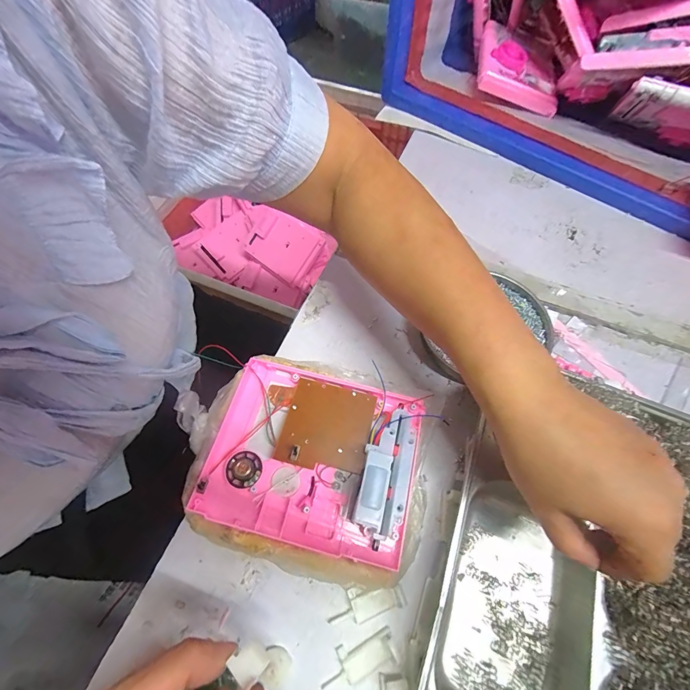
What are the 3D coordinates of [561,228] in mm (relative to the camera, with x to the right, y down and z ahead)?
(285, -153, 450)

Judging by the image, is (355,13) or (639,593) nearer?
(639,593)

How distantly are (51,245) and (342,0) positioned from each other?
2353 mm

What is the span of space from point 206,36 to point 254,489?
0.955 feet

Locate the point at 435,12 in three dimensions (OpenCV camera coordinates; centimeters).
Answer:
(14.0, -51.4, 52.9)

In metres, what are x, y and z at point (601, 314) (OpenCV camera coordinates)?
(0.293, -0.035, 0.391)

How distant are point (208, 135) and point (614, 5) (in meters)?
0.594

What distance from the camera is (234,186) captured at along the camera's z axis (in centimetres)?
22.8

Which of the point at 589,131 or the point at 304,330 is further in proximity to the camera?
the point at 589,131

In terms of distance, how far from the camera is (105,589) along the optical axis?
694mm

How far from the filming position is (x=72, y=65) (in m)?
0.166

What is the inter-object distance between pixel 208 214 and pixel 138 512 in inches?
28.67

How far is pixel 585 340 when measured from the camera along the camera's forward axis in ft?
1.239

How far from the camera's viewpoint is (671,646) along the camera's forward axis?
223 millimetres

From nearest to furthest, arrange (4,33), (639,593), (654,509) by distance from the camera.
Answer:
(4,33) < (654,509) < (639,593)

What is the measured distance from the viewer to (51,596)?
0.618 m

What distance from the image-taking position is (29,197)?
6.80 inches

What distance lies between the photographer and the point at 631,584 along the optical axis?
0.798ft

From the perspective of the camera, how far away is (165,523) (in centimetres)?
41.4

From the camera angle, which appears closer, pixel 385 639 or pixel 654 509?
pixel 654 509

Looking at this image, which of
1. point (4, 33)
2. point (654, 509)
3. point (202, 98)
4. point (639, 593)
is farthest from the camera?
point (639, 593)

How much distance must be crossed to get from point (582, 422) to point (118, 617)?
3.009ft

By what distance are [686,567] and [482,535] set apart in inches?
5.21
